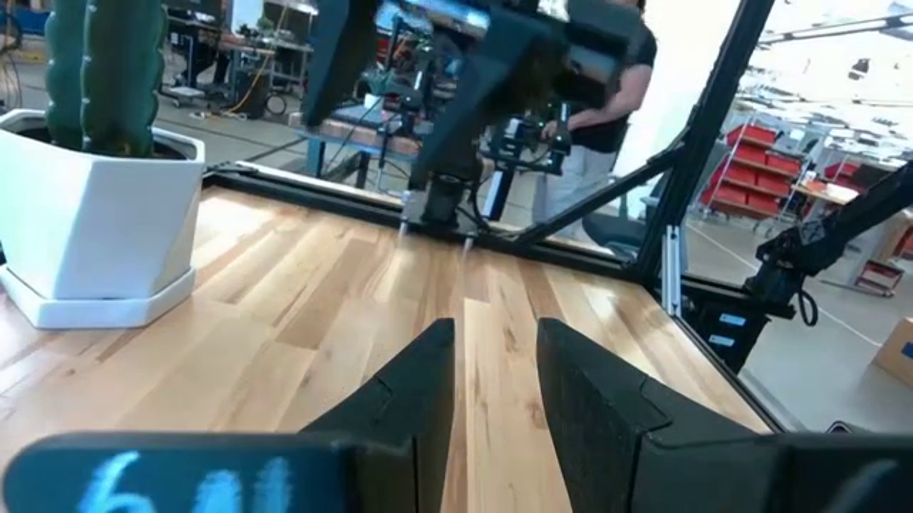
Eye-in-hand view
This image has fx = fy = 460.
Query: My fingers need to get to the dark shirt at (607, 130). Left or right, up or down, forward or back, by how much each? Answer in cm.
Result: Approximately 6.6 centimeters to the right, 3.7 centimeters up and 15.2 centimeters forward.
